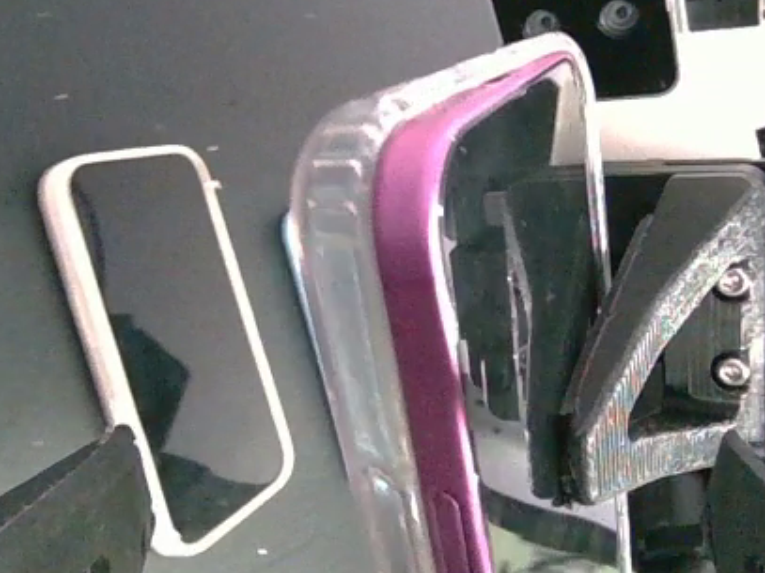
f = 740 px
Hey, is the purple phone located at column 425, row 314 more than 2.1 centimeters away from the gripper's fingertips if you measure in a straight line? Yes.
In this wrist-camera image, is the white-edged phone located at column 168, row 335 farther from the camera than the purple phone located at column 425, row 314 or closer to it? Farther.
Which side of the image would the purple phone located at column 425, row 314 move toward on its way to the white-edged phone located at column 168, row 335, the left or the right? Left.
